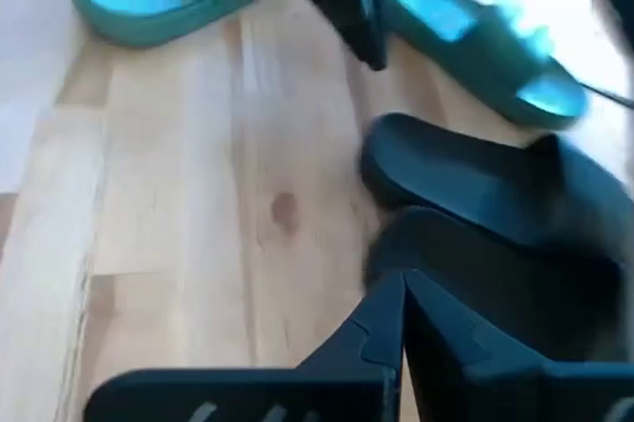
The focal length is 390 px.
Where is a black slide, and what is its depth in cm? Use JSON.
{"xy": [543, 294], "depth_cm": 27.0}
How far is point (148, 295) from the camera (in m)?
0.225
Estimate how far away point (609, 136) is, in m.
0.407
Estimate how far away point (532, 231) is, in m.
0.292
